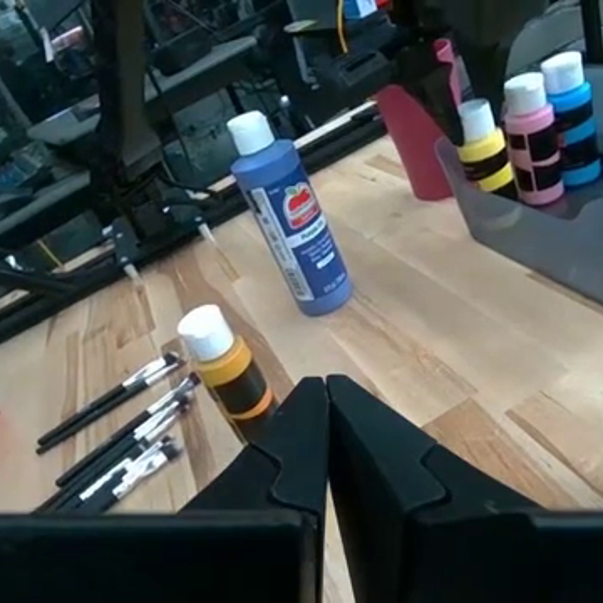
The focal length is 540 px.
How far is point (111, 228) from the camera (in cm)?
74.7
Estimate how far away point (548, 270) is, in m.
0.37
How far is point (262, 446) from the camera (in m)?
0.07
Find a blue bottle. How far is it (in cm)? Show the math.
Location: (267, 168)
Opposite edges: (243, 114), (330, 310)
Size in pixels = √((330 − 243)² + (310 − 114)²) = 214 px
Actual size ≈ 16.5 cm
Distance = focal length × actual size ÷ size in pixels = 540 × 16.5 ÷ 214 = 41.6 cm
